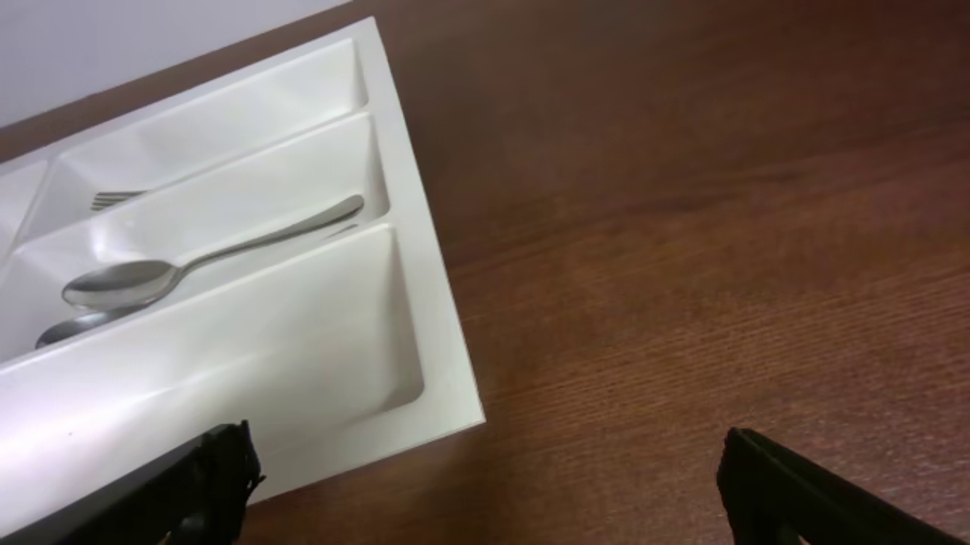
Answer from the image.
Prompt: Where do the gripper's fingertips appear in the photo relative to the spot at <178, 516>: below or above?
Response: above

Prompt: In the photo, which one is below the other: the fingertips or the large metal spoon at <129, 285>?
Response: the fingertips

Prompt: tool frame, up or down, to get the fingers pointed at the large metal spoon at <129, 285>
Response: down

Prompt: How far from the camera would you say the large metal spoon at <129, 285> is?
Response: approx. 30.9 cm

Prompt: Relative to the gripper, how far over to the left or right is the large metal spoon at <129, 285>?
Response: 22.4 cm left

